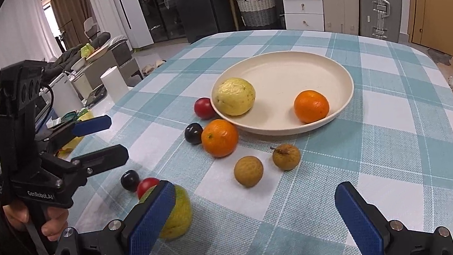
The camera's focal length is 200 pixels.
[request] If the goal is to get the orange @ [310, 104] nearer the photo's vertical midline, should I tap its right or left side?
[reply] Right.
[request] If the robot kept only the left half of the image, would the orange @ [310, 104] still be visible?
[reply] No.
